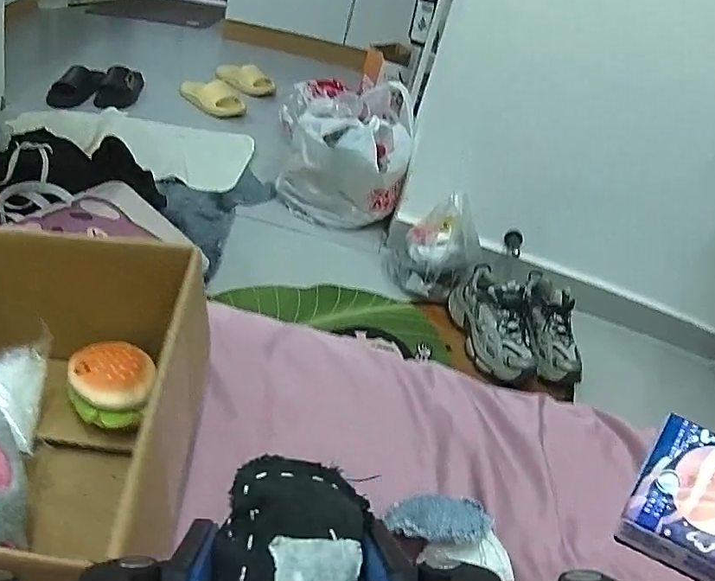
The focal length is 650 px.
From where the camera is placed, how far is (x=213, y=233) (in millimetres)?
1242

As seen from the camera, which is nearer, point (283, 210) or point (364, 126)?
point (364, 126)

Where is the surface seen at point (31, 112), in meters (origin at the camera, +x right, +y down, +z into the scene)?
(-0.837, -0.496, 1.500)

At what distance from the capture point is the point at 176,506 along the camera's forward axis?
0.28 metres

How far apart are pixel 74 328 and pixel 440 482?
23.1cm

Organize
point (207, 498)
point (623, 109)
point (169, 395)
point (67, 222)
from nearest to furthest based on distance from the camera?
point (169, 395), point (207, 498), point (67, 222), point (623, 109)

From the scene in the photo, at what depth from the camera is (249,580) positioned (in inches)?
4.50

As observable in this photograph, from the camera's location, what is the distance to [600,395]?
118.4 cm

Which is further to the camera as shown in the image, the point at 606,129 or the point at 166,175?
the point at 166,175

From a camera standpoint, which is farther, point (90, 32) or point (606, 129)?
point (90, 32)

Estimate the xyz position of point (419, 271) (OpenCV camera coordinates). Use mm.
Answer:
(118, -38, 1222)

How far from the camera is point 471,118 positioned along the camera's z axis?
122.4cm

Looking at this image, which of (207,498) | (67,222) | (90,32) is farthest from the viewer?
(90,32)

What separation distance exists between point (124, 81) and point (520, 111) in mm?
1064

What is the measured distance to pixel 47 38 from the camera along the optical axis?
2.01 metres

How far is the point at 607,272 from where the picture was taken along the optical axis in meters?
1.35

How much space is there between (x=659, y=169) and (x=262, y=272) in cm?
82.3

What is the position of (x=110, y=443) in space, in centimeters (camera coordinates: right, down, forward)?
(-12.8, 7.8, 31.0)

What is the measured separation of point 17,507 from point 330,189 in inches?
44.29

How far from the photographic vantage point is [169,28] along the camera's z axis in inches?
89.80

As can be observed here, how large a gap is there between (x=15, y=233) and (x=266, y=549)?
0.884 ft

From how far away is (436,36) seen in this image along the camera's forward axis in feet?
4.42

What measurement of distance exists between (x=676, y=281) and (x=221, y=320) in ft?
3.99
